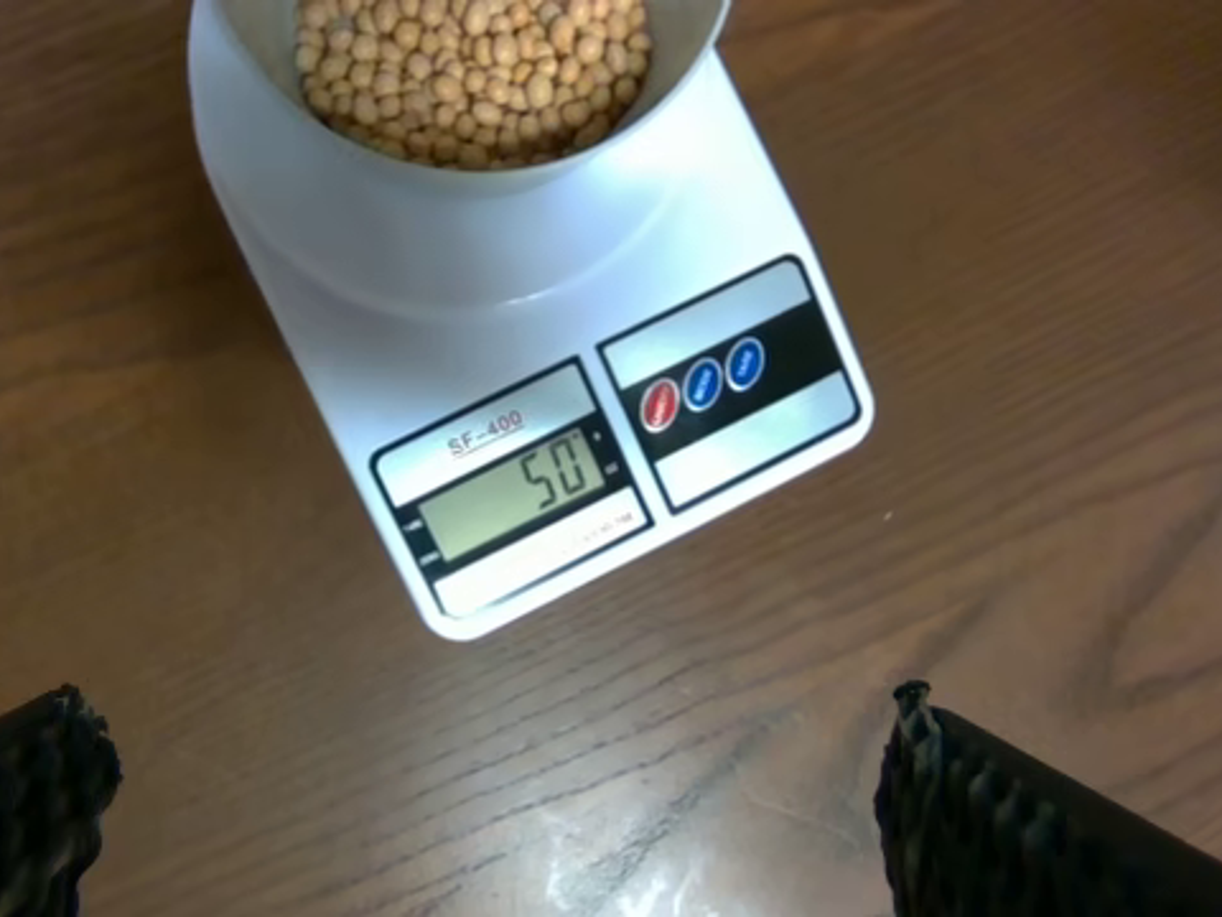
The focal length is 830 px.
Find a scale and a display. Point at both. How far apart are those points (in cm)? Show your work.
Scale: at (566, 334), depth: about 23.9 cm
Display: at (551, 475), depth: about 24.1 cm
Difference in the image plane: about 4.1 cm
Depth difference = 24.1 - 23.9 = 0.2 cm
Total distance = sqrt(difference in the image plane^2 + depth difference^2) = sqrt(4.1^2 + 0.2^2) = 4.1 cm
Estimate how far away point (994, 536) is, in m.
0.27
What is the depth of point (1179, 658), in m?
0.27
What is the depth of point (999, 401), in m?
0.27
